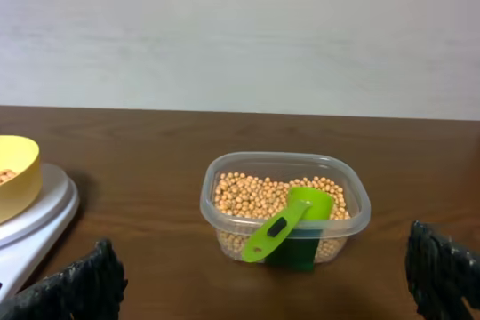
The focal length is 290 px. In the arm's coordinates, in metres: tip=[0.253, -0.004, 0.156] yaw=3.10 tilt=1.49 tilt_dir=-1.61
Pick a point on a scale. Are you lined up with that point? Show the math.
Scale: pixel (12, 245)
Where the gripper would land if lowered straight down: below the image
Error right in the image ≈ -0.220 m
Error up in the image ≈ 0.126 m
Image right, in the arm's axes = (cos(yaw), sin(yaw)) = (cos(3.10), sin(3.10)) = (-0.999, 0.042)
Image up, in the arm's axes = (-sin(yaw), cos(yaw)) = (-0.042, -0.999)
Move = error right * image right + error up * image up = -0.220 * (-0.999, 0.042) + 0.126 * (-0.042, -0.999) = (0.214, -0.135) m
New position = tip + move = (0.253, -0.004) + (0.214, -0.135) = (0.467, -0.139) m
Distance to move = sqrt(0.214^2 + (-0.135)^2) = 0.253 m
Lined up (within 0.02 m)? 0.253 >= 0.02, so no
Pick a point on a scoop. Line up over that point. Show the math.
Scoop: pixel (298, 209)
Where the gripper would land if lowered straight down: below the image
Error right in the image ≈ 0.044 m
Error up in the image ≈ 0.133 m
Image right, in the arm's axes = (cos(yaw), sin(yaw)) = (cos(3.10), sin(3.10)) = (-0.999, 0.042)
Image up, in the arm's axes = (-sin(yaw), cos(yaw)) = (-0.042, -0.999)
Move = error right * image right + error up * image up = 0.044 * (-0.999, 0.042) + 0.133 * (-0.042, -0.999) = (-0.050, -0.131) m
New position = tip + move = (0.253, -0.004) + (-0.050, -0.131) = (0.203, -0.135) m
Distance to move = sqrt((-0.050)^2 + (-0.131)^2) = 0.140 m
Lined up before the move (within 0.02 m)? 0.140 >= 0.02, so no
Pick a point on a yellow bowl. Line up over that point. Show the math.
Yellow bowl: pixel (2, 152)
Where the gripper would land if lowered straight down: below the image
Error right in the image ≈ -0.279 m
Error up in the image ≈ 0.214 m
Image right, in the arm's axes = (cos(yaw), sin(yaw)) = (cos(3.10), sin(3.10)) = (-0.999, 0.042)
Image up, in the arm's axes = (-sin(yaw), cos(yaw)) = (-0.042, -0.999)
Move = error right * image right + error up * image up = -0.279 * (-0.999, 0.042) + 0.214 * (-0.042, -0.999) = (0.270, -0.226) m
New position = tip + move = (0.253, -0.004) + (0.270, -0.226) = (0.523, -0.230) m
Distance to move = sqrt(0.270^2 + (-0.226)^2) = 0.352 m
Lined up before the move (within 0.02 m)? 0.352 >= 0.02, so no
